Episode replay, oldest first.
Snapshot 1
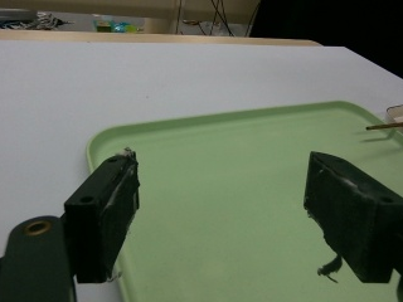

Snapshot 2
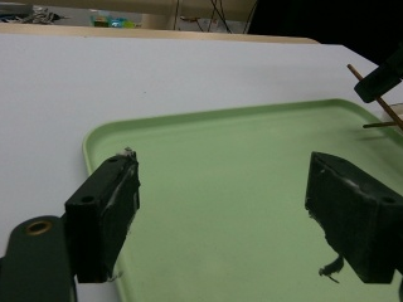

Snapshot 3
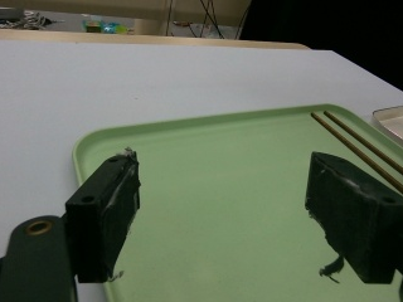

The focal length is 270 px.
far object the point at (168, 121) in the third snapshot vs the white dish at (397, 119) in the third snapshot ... white dish at (397, 119) in the third snapshot
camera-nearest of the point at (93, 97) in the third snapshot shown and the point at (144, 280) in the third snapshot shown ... point at (144, 280) in the third snapshot shown
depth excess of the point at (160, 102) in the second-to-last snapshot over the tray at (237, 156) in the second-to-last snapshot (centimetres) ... 4.8
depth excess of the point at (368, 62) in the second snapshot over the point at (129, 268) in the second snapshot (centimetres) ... 45.2
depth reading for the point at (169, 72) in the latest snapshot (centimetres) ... 39.8
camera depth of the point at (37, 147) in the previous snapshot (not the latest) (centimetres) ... 22.8
